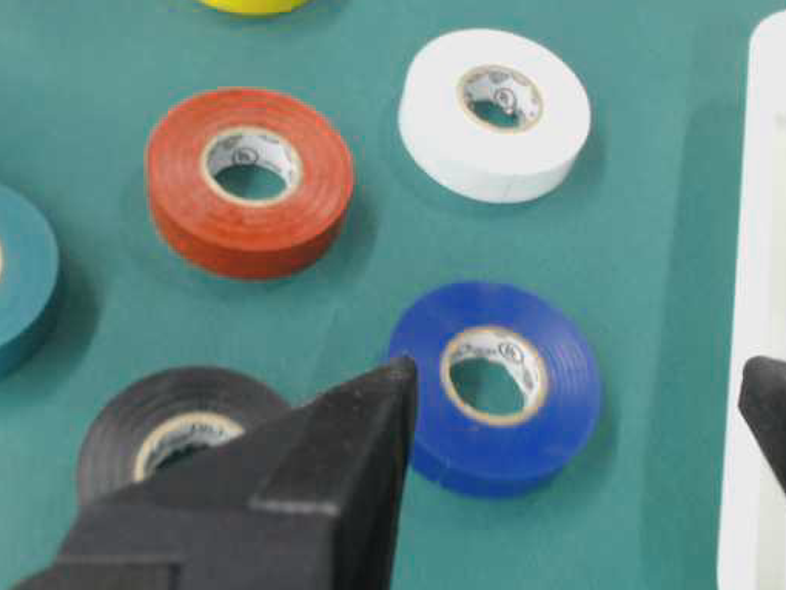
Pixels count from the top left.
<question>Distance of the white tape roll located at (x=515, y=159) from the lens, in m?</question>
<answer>Roughly 0.388 meters</answer>
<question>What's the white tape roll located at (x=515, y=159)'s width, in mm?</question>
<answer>Roughly 74 millimeters</answer>
